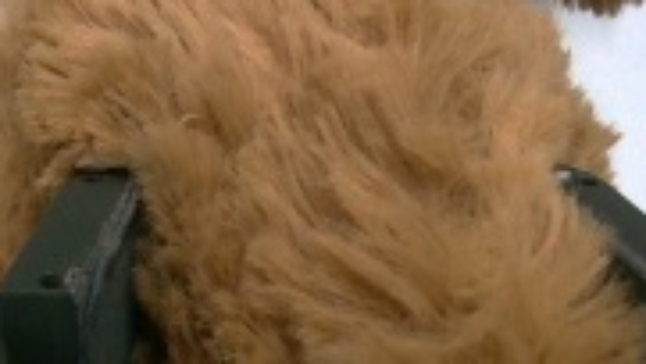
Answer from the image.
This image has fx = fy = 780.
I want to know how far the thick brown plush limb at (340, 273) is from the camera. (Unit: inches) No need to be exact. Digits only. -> 3
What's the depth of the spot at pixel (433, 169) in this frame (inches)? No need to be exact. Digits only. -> 4
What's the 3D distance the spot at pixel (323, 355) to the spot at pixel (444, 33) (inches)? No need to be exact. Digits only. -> 2
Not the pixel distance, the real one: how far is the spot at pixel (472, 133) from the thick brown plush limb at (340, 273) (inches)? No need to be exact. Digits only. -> 1
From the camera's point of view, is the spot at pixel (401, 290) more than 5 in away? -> Nope.
